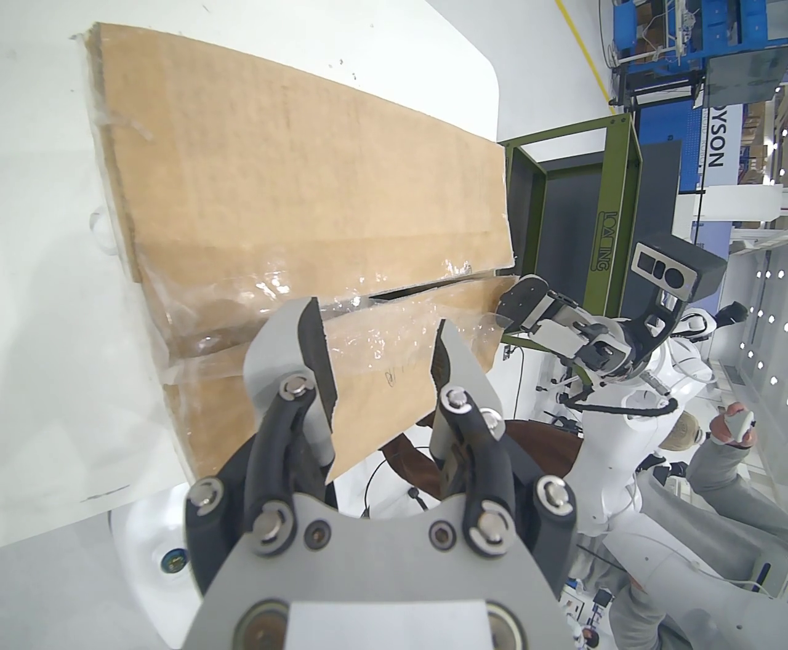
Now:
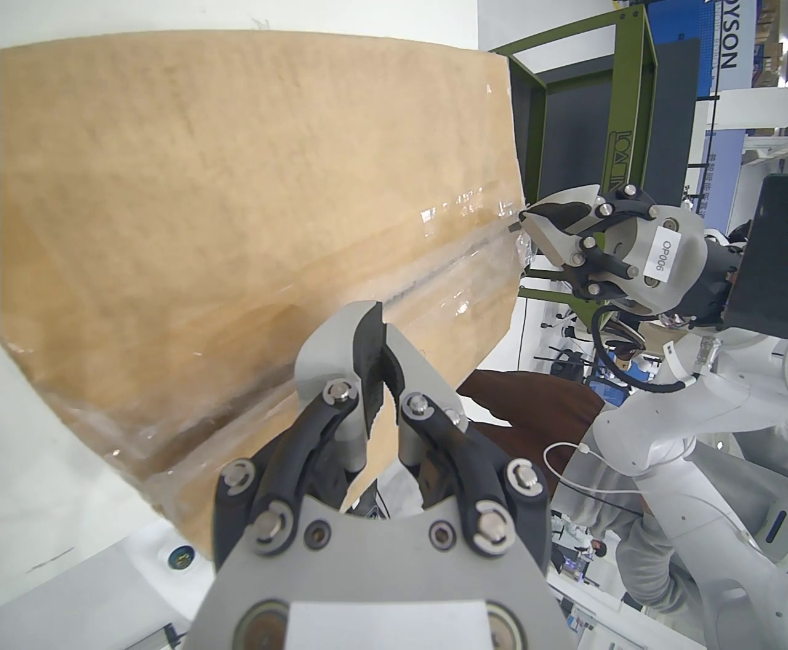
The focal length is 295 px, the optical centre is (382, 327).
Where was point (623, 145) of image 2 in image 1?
[610, 223]
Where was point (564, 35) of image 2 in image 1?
[563, 134]
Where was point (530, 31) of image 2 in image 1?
[535, 130]
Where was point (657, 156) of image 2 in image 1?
[641, 236]
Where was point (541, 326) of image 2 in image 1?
[536, 389]
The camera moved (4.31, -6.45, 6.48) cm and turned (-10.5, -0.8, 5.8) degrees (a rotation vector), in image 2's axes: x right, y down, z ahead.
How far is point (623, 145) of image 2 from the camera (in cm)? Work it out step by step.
In image 1: (610, 223)
Lens distortion: too large to triangulate
Depth ≈ 60.1 cm
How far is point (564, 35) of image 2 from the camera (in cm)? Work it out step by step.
In image 1: (563, 134)
Lens distortion: too large to triangulate
Depth ≈ 60.5 cm
